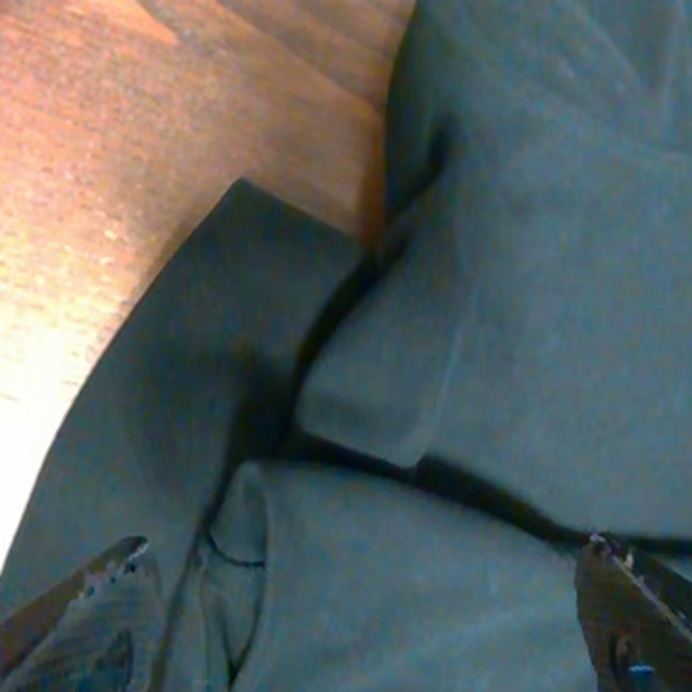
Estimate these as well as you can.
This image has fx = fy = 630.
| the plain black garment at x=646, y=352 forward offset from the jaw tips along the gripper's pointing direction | 0.151 meters |
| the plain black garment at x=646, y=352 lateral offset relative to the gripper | right: 0.110 meters |
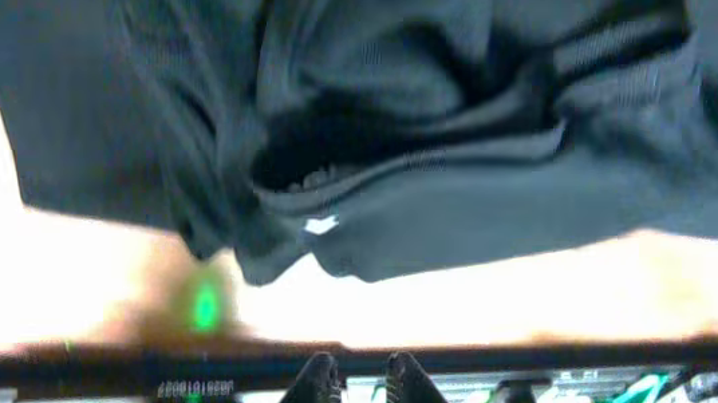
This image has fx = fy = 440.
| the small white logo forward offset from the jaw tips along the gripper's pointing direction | 0.064 meters |
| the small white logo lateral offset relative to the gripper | left: 0.015 meters |
